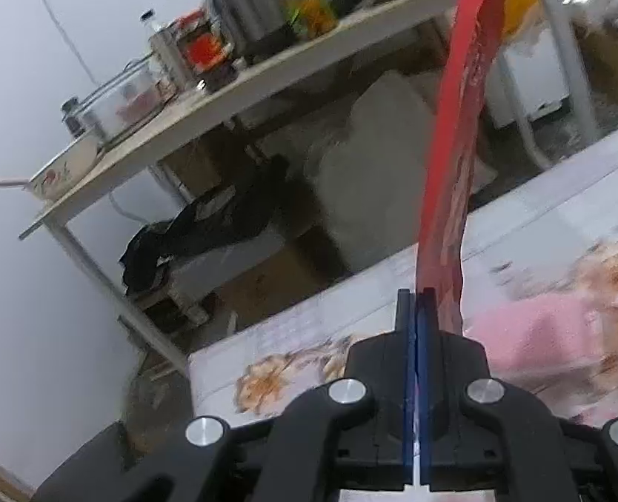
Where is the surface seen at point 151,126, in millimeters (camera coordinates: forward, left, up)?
(882, 335, 242)

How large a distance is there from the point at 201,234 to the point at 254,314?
262 mm

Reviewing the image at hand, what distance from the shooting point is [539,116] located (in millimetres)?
1421

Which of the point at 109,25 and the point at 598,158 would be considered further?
the point at 109,25

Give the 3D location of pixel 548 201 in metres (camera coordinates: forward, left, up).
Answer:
(0.473, -0.275, 0.054)

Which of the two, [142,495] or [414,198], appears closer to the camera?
[142,495]

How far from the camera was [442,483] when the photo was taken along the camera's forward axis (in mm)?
68

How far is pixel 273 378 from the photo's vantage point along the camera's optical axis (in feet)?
1.712

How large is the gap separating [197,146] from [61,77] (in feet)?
3.029

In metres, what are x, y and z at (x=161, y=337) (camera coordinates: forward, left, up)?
(1.099, 0.379, -0.220)

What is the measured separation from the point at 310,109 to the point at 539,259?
1291 millimetres

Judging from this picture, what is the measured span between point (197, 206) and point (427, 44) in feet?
2.955

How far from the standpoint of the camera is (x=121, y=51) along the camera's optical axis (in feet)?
6.278

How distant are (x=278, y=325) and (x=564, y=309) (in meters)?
0.365

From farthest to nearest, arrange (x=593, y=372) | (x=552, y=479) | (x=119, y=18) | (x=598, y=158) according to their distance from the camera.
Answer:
(x=119, y=18) > (x=598, y=158) > (x=593, y=372) > (x=552, y=479)

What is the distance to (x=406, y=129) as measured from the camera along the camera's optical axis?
4.167 ft

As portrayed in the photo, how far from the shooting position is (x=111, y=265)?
1436mm

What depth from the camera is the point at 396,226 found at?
1.287m

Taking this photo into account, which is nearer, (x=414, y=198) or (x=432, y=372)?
(x=432, y=372)

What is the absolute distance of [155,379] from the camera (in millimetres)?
1545

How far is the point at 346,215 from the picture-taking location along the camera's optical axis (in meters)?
1.188

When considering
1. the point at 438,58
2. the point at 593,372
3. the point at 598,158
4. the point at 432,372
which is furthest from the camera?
the point at 438,58

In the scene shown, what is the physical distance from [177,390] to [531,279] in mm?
1277
